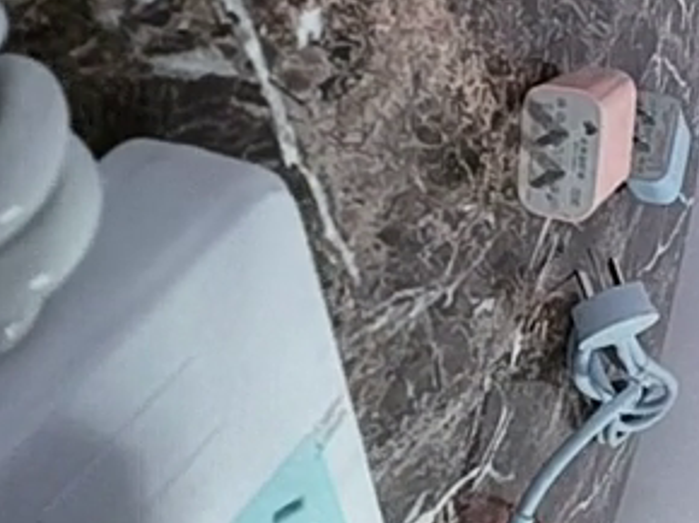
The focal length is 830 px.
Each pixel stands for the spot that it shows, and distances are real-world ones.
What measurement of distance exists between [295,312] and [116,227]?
0.095 feet

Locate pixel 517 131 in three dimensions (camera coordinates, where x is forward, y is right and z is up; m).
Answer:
(0.254, 0.053, 0.040)

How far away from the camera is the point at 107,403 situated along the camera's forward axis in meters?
0.09

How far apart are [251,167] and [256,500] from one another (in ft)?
0.16

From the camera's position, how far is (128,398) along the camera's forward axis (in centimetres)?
9.0

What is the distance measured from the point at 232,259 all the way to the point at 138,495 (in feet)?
0.10

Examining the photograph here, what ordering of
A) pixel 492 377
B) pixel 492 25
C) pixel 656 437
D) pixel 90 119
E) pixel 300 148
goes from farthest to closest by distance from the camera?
pixel 656 437, pixel 492 377, pixel 492 25, pixel 300 148, pixel 90 119

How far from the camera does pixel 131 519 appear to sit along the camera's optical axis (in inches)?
3.76

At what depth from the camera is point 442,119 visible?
208 millimetres

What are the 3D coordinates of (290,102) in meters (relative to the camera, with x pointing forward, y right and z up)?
(0.153, -0.011, 0.030)

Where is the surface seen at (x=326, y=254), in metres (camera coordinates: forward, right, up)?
(0.176, -0.005, 0.002)

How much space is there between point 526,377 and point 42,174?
0.914 feet

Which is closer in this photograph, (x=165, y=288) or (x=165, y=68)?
(x=165, y=288)

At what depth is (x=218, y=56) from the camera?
0.13m

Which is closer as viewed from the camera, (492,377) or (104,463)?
(104,463)

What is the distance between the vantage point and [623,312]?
32.0cm

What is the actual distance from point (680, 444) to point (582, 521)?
0.24 metres

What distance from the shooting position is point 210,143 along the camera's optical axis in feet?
0.45

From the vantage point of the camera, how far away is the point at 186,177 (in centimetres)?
10.2

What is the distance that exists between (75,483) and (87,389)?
0.038 ft

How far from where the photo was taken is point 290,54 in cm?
14.9

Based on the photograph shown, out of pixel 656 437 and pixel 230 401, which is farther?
pixel 656 437

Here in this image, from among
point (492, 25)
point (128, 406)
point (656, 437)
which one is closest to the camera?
point (128, 406)
